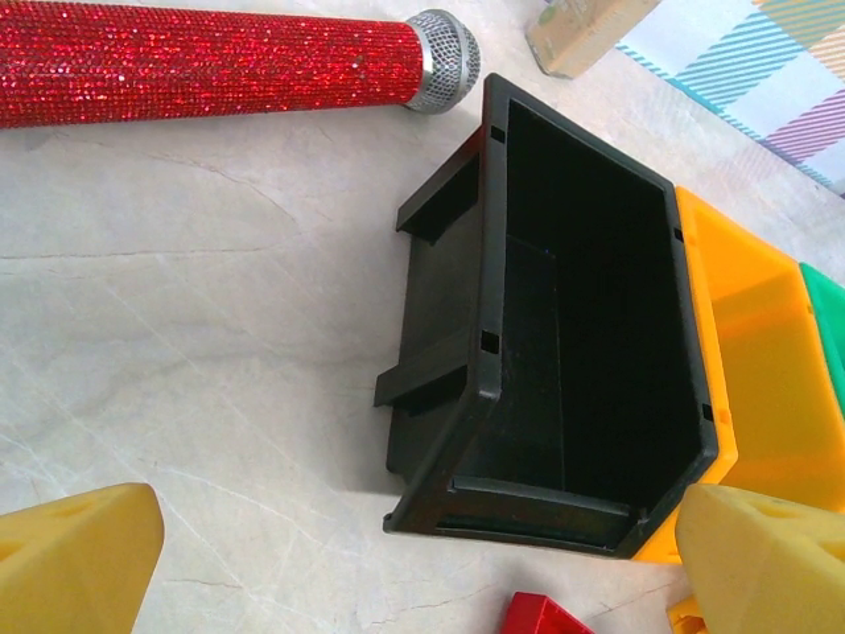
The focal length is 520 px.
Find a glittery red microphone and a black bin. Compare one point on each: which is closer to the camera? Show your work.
Glittery red microphone: pixel (77, 62), depth ≈ 17.1 cm
Black bin: pixel (547, 392), depth ≈ 27.5 cm
Comparison: 17.1 < 27.5
Closer to the camera: glittery red microphone
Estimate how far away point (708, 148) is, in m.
0.504
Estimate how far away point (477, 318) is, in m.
0.167
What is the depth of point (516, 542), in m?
0.201
